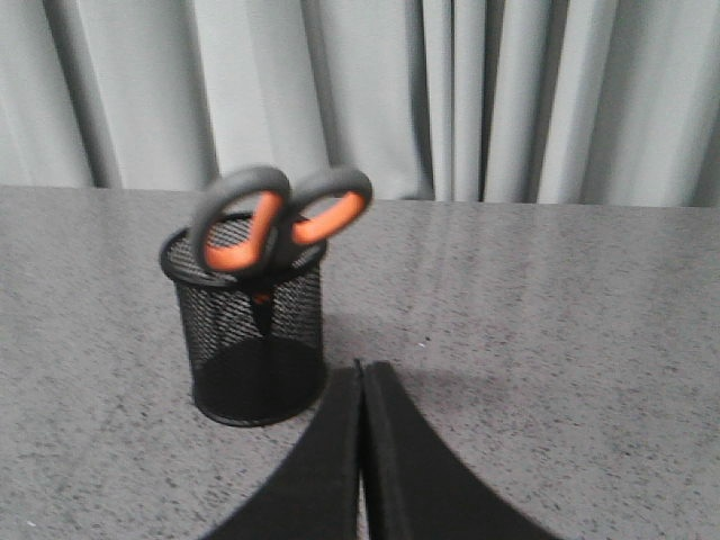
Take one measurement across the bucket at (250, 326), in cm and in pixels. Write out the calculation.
Actual size ≈ 7.3 cm
Edges: (183, 327), (322, 327)
Size in the image = 322 − 183 = 139 px
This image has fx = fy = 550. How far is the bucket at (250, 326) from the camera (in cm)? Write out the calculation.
Distance from the camera = focal length × actual size / size in the image = 550 × 7.3 / 139 = 28.9 cm
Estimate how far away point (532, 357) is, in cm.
36.0
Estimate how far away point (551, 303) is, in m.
0.417
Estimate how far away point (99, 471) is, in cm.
28.2
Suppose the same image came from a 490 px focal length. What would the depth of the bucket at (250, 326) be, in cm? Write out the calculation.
Distance from the camera = focal length × actual size / size in the image = 490 × 7.3 / 139 = 25.7 cm
